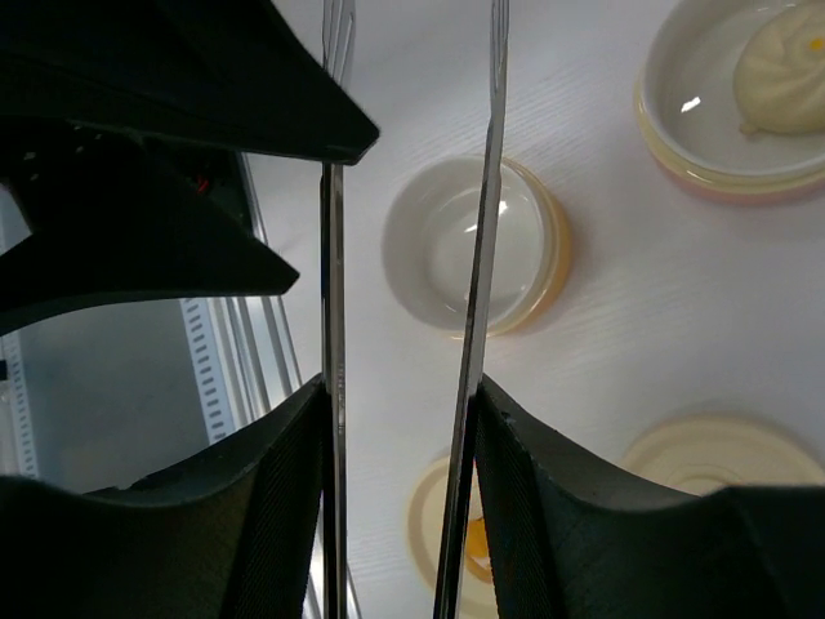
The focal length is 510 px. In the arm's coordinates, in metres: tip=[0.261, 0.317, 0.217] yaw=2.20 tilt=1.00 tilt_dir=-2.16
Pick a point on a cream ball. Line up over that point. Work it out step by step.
Cream ball: at (786, 66)
Spot straight below the gripper: (552, 357)
Gap right in the picture ~ 0.120 m
Gap up in the picture ~ 0.138 m
Picture right, in the arm's axes = (cos(yaw), sin(yaw)) = (cos(2.20), sin(2.20)) = (-0.589, 0.808)
Picture up, in the arm's axes = (-sin(yaw), cos(yaw)) = (-0.808, -0.589)
Move = gap right * picture right + gap up * picture up = 0.120 * (-0.589, 0.808) + 0.138 * (-0.808, -0.589) = (-0.182, 0.016) m
Goal = tip + move = (0.261, 0.317) + (-0.182, 0.016) = (0.079, 0.333) m
Length of the move = sqrt((-0.182)**2 + 0.016**2) = 0.183 m
Lined up before moving (within 0.02 m)? 0.183 >= 0.02, so no
